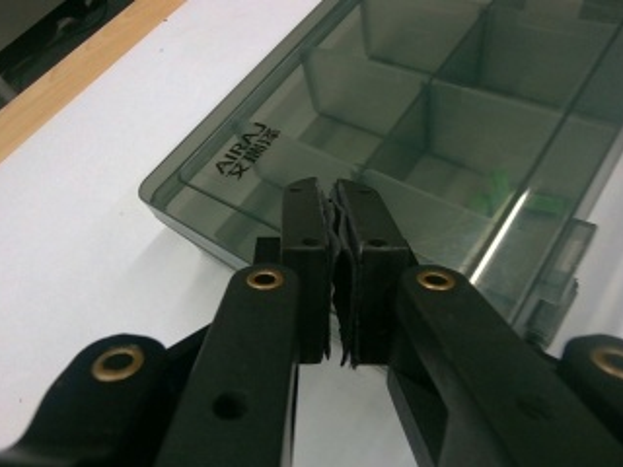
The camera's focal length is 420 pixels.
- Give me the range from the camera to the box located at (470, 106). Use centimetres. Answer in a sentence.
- The distance between the lens and the box located at (470, 106) is 16.0 cm.
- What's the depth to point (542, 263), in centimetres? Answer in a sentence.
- The depth of point (542, 263) is 11.8 cm.
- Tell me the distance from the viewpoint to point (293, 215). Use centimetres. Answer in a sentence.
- Point (293, 215) sits 9.9 cm from the camera.
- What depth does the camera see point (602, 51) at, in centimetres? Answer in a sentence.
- Measured from the camera, point (602, 51) is 15.8 cm away.
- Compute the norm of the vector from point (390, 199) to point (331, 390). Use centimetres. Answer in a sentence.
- Measured point to point, point (390, 199) and point (331, 390) are 7.1 cm apart.
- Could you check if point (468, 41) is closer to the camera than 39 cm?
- Yes.
